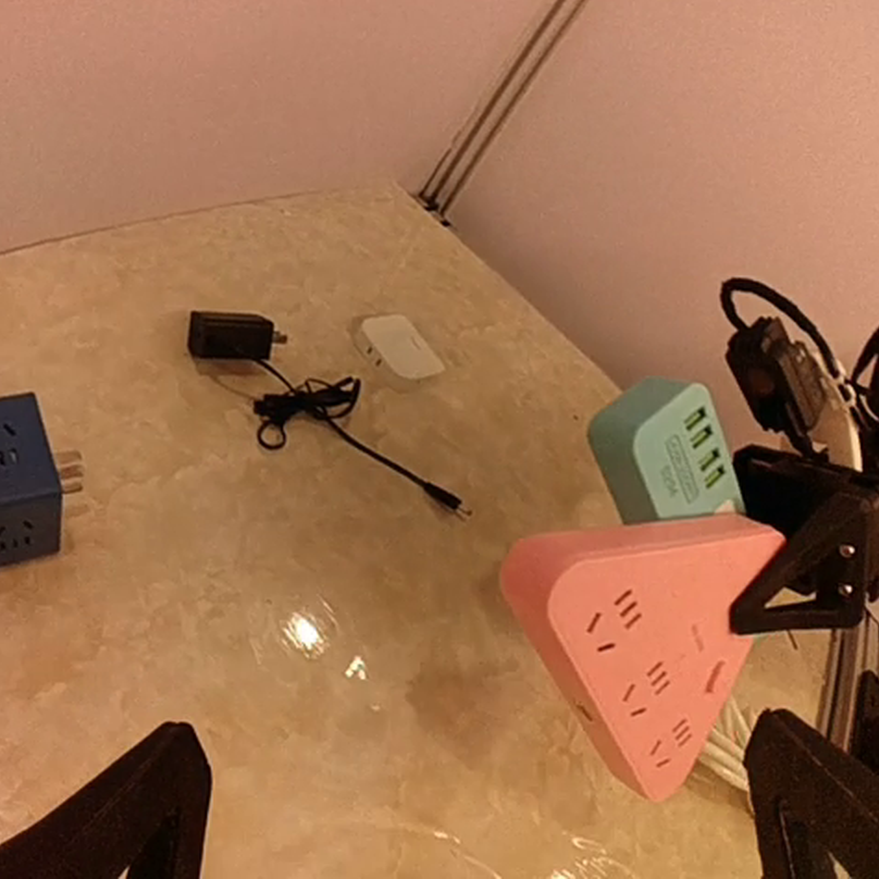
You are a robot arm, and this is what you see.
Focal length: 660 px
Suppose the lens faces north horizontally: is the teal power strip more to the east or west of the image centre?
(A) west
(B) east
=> B
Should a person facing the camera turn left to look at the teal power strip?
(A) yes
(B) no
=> A
